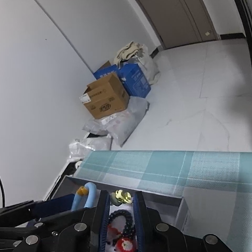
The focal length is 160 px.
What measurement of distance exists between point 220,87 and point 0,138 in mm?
1431

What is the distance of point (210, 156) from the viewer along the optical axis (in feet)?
0.665

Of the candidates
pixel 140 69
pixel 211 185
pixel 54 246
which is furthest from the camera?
pixel 140 69

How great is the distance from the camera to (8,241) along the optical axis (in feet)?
0.201

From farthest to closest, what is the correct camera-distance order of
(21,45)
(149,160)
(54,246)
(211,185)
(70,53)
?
1. (70,53)
2. (21,45)
3. (149,160)
4. (211,185)
5. (54,246)

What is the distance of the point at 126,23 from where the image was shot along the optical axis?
170.0cm

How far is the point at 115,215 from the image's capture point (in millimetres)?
196

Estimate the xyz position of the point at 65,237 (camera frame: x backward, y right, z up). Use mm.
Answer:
(-58, -29, -51)

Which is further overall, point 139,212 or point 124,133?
point 124,133

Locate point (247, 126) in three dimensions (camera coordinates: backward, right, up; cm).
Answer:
(-65.2, 61.6, 3.0)

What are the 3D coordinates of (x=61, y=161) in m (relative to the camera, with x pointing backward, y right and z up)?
(-1.015, -0.438, -0.229)

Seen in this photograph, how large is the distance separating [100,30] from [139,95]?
0.785m

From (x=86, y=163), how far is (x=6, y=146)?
726mm

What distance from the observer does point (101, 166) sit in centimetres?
30.0

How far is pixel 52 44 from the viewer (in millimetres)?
985

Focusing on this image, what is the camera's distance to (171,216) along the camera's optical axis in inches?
6.26

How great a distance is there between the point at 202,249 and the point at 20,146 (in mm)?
1007

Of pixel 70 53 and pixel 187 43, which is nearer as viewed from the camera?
pixel 70 53

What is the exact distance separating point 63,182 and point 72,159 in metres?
0.879

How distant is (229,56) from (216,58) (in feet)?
0.485

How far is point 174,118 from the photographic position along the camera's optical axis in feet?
3.204

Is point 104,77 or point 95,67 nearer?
point 104,77

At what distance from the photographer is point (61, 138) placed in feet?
3.392
